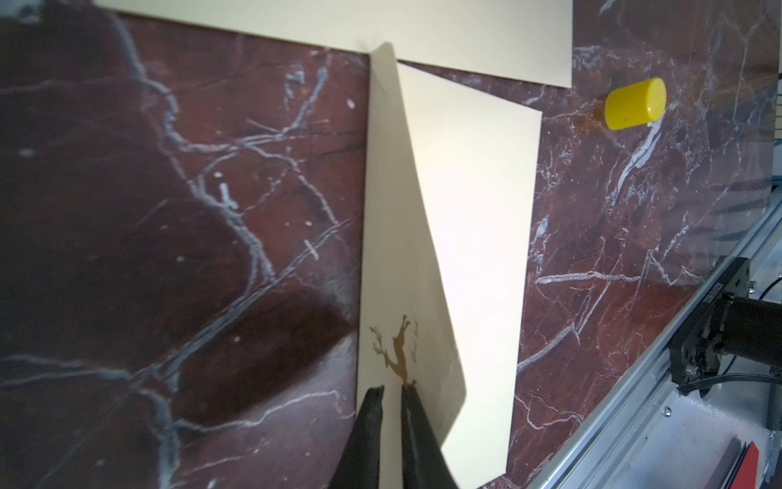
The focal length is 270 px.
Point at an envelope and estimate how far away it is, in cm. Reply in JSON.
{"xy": [452, 141], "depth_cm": 13.7}
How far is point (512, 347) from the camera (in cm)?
17.5
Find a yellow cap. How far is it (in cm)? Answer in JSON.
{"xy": [636, 102], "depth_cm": 17.9}
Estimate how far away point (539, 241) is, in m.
0.178
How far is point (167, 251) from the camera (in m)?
0.091
